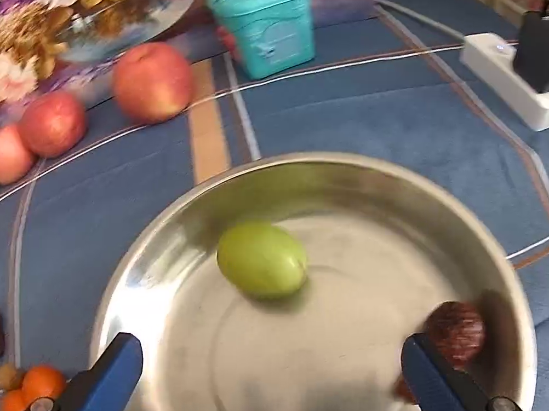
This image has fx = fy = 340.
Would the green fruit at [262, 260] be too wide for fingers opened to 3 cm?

Yes

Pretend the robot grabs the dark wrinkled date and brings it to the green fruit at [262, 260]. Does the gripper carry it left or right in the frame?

Left

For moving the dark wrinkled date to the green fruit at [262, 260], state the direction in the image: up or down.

Up

